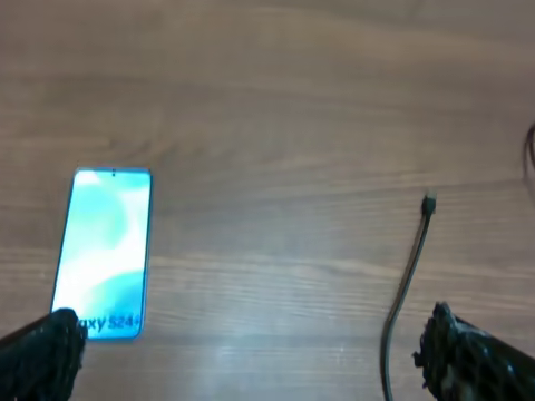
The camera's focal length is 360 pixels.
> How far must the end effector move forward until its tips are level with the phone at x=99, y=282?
0.181 m
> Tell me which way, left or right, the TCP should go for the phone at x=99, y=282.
left
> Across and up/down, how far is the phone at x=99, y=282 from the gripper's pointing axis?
left 0.138 m / down 0.130 m
